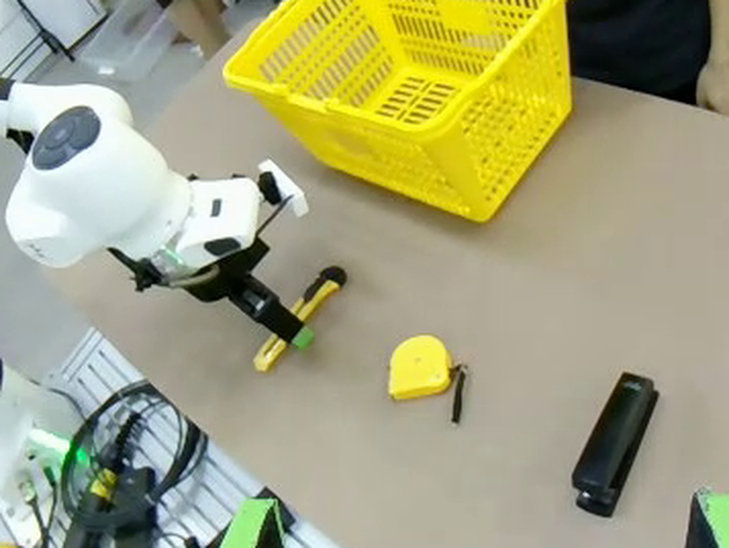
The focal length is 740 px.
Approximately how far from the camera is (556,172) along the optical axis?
0.792 metres

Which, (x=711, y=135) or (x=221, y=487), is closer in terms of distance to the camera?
(x=711, y=135)

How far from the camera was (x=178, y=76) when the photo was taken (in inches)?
128.34

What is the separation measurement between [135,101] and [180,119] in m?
2.309

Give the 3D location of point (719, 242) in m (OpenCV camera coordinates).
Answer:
(0.340, -0.032, 0.656)

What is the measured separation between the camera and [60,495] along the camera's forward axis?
100.6 centimetres

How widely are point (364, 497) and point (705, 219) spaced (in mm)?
429

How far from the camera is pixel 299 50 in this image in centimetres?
89.6

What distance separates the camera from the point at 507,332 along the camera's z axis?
0.708 metres

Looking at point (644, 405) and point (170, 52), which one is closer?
point (644, 405)

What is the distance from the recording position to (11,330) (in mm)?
2763

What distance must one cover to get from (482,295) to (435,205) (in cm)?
14.2

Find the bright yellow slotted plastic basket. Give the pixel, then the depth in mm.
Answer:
(407,76), 985 mm

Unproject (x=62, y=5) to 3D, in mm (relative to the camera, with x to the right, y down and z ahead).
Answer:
(-1872, -1601, 4052)

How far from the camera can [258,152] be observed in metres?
1.054

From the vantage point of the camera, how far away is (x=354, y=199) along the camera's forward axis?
0.906 metres

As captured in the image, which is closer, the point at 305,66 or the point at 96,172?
the point at 96,172

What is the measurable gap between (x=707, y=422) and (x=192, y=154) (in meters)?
0.848
